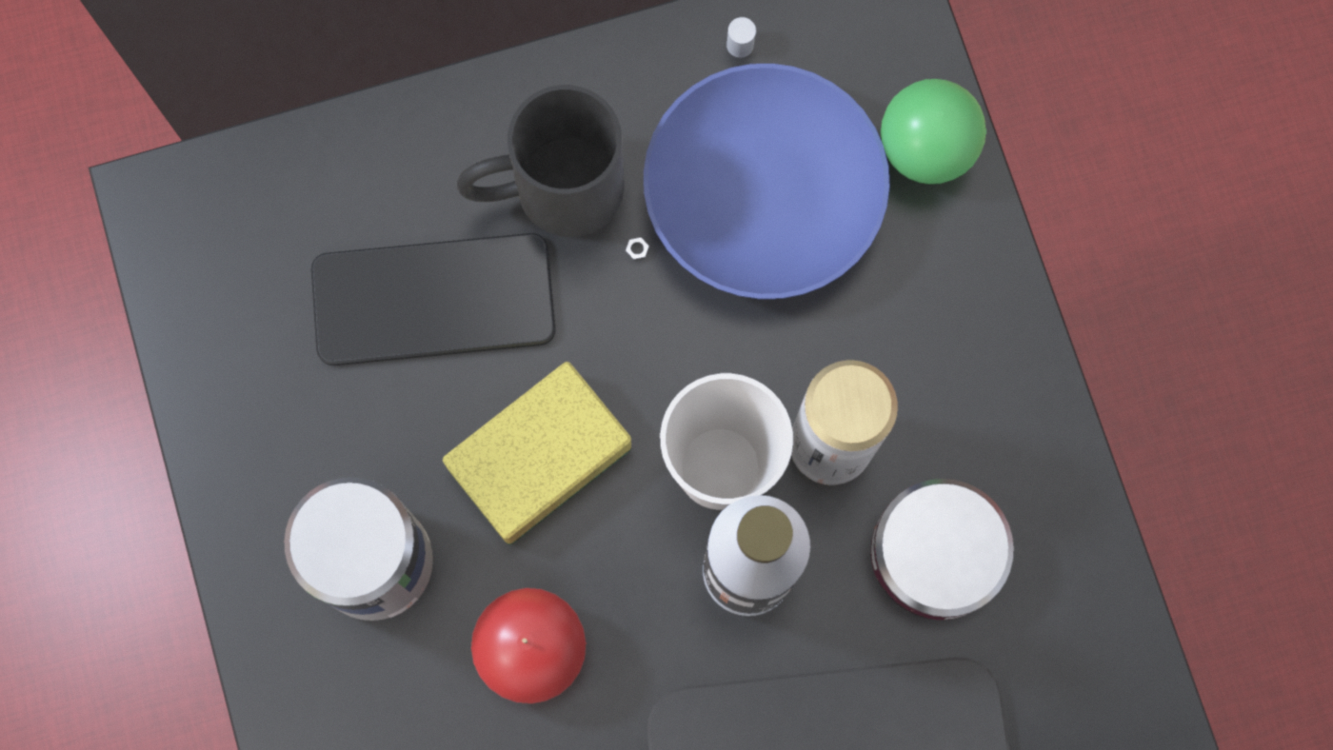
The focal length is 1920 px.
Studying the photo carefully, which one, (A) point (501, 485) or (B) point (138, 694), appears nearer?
(A) point (501, 485)

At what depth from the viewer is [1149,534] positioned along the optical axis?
1853 mm

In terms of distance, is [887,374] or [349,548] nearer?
[349,548]

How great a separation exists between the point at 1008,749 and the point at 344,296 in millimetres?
506

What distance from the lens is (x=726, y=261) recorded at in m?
1.241

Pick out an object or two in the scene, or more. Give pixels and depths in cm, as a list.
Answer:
- phone [432,299]: 123.6 cm
- nut [640,243]: 124.9 cm

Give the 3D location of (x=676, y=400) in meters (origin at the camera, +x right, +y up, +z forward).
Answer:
(0.006, -0.015, 1.124)

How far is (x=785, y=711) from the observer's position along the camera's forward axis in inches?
46.51

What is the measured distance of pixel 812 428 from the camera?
1096 millimetres

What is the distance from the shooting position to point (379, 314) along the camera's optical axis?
1.234 meters

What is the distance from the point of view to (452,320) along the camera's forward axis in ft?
4.046

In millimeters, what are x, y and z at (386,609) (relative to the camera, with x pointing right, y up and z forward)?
(-169, -141, 1156)

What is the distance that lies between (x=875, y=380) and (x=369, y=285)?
34.6 cm

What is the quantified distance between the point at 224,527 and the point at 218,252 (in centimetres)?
18.0

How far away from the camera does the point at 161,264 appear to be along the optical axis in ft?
4.094

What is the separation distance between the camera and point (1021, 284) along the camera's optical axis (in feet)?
4.100

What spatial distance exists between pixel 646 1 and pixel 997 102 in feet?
1.259
